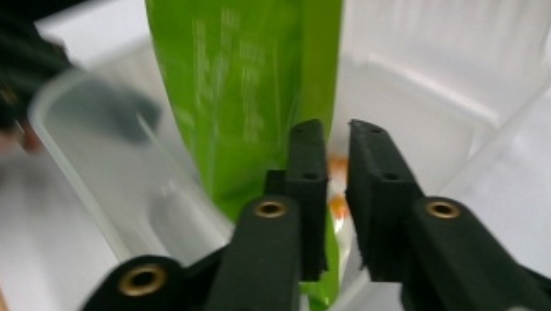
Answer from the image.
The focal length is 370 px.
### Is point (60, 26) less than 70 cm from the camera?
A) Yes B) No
A

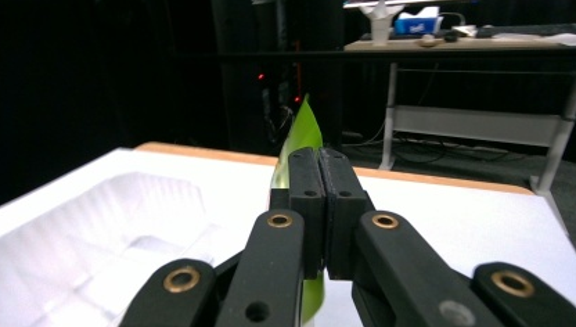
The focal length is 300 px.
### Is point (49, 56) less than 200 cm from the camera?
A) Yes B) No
A

